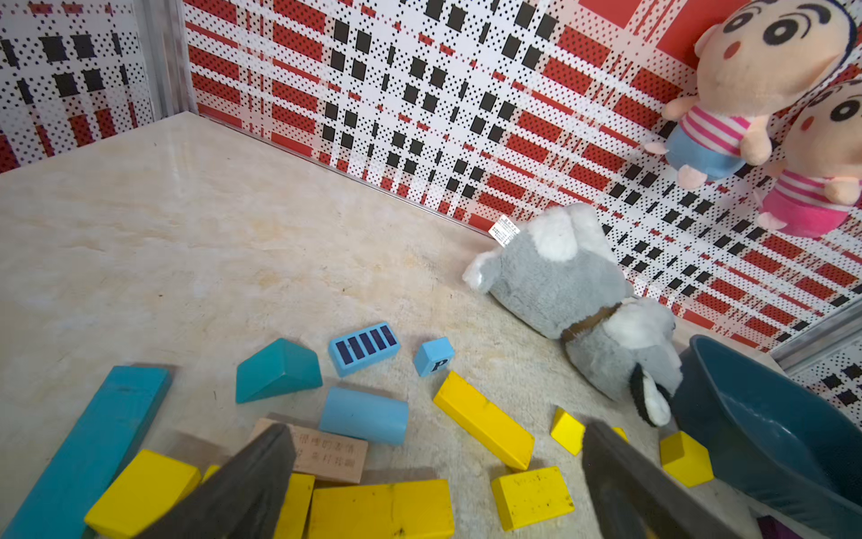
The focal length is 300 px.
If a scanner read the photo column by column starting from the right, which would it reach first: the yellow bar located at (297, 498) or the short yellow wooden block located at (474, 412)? the short yellow wooden block
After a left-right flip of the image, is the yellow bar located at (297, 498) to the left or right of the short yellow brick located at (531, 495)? right
